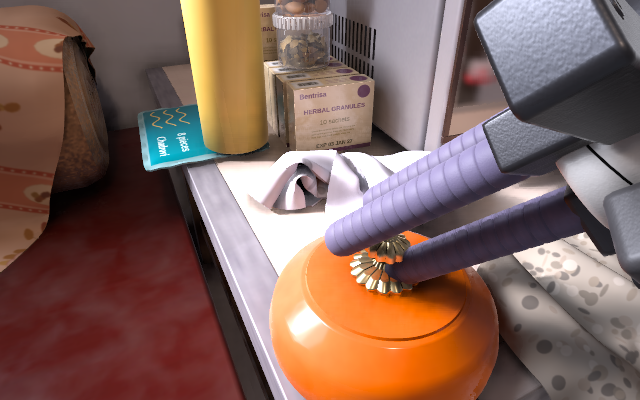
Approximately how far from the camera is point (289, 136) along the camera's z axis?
404mm

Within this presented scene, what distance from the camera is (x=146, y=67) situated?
67.8cm

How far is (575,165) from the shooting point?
103 millimetres

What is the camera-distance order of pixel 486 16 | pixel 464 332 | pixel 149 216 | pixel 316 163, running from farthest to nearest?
pixel 149 216 > pixel 316 163 > pixel 464 332 > pixel 486 16

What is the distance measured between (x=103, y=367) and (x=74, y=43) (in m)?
0.400

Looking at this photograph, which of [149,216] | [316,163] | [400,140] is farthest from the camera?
[149,216]

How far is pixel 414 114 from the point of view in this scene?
0.349 metres

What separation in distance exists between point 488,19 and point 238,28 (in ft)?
0.962

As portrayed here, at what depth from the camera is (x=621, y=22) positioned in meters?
0.060

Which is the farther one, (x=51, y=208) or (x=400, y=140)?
(x=51, y=208)

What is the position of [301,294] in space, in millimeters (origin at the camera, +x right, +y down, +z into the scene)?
(-9, 46, 198)

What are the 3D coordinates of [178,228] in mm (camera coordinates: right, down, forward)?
(-161, 32, 459)

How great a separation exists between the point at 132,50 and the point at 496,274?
65.6 centimetres

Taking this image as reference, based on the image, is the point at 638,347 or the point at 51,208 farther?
the point at 51,208

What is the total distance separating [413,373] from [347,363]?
0.028 meters

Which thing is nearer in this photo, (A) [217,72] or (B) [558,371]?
(B) [558,371]

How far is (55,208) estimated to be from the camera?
0.495 meters

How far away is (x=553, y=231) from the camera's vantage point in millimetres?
139

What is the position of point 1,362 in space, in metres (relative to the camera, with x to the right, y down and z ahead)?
(-0.249, 0.127, 0.315)

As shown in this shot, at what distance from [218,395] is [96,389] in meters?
0.091

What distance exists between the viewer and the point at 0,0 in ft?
1.831

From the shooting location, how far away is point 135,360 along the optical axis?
0.316 m

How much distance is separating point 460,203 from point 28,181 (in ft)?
1.542
